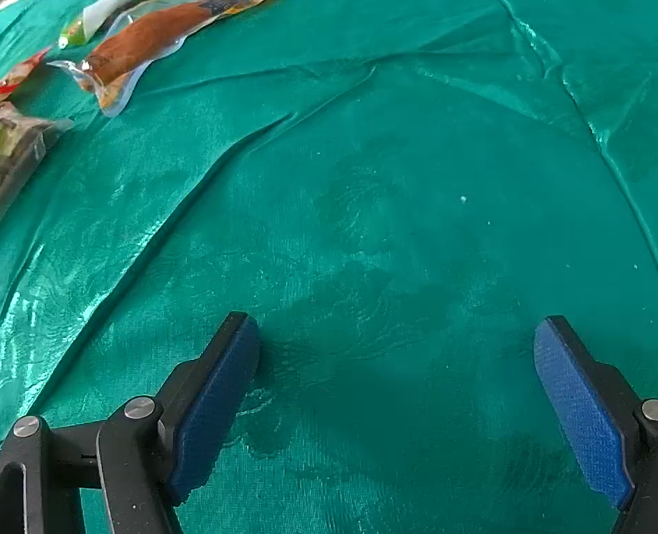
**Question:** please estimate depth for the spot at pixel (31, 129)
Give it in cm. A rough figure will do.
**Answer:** 18 cm.

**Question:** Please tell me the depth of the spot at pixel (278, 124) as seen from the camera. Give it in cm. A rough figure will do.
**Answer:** Somewhere near 17 cm.

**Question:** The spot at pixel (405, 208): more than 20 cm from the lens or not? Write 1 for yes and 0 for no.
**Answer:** 0

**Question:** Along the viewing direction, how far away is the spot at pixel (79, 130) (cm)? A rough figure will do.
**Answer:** I'd estimate 19 cm.

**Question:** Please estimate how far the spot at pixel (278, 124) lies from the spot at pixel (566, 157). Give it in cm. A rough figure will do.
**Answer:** I'd say 12 cm.

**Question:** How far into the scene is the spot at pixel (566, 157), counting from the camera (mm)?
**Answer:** Around 145 mm.

